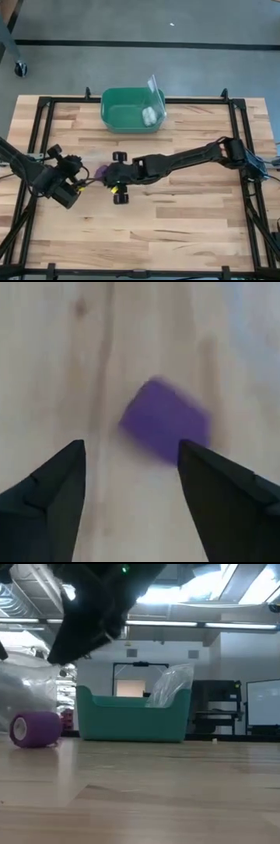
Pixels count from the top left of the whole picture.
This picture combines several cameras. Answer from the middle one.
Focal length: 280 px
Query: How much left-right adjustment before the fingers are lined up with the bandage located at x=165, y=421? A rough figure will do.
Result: 30 mm to the right
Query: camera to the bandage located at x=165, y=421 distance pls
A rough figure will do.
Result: 196 mm
